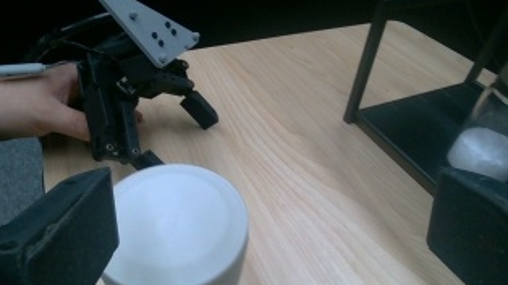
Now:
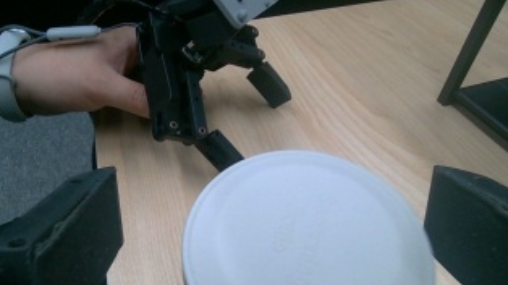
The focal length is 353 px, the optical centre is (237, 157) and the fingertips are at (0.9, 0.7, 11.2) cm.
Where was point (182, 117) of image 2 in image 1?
[118, 140]
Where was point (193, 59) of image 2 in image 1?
[127, 91]
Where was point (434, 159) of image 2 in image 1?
[336, 169]
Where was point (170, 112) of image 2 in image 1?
[107, 136]
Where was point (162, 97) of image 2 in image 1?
[100, 124]
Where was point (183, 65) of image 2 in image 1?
[118, 97]
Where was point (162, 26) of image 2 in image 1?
[99, 64]
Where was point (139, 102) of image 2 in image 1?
[81, 128]
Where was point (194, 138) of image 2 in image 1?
[129, 158]
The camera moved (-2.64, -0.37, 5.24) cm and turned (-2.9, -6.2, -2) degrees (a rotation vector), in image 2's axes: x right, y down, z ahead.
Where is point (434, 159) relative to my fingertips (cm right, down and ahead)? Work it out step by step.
In image 1: (336, 169)
Lens distortion: small
Corrected for the turn = (336, 169) rotated by (2.9, 6.2, 2) degrees = (378, 155)
Parallax in x = 378 - 434 = -56 px
Pixels from centre = 378 - 237 = 141 px
Depth = (focal length · move right - pixels from centre · move ahead) / parallax = (353 · (-2.64) - 141 · 5.24) / (-56) = (-931.92 - 738.84) / (-56) = -1670.76 / (-56) = 29.8 cm
Right of the camera ≈ 16.8 cm
Down from the camera ≈ 0.2 cm
Offset = (right, down, depth) - fingertips = (16.8, 0.2, 29.8) - (0.9, 0.7, 11.2) = (15.9, -0.5, 18.6) cm
Between the fingers? no
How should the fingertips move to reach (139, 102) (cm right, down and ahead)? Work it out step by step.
In image 1: (81, 128)
Lens distortion: small, but the parallax is too slight for a reliable depth
Depth ≈ 27.3 cm
Right of the camera = (x - centre x) · depth / focal length = (139 - 237) · 27.3 / 353 = -7.6 cm
Down from the camera = (y - centre y) · depth / focal length = (102 - 157) · 27.3 / 353 = -4.3 cm
Offset = (right, down, depth) - fingertips = (-7.6, -4.3, 27.3) - (0.9, 0.7, 11.2) = (-8.5, -5.0, 16.1) cm
Between the fingers? no
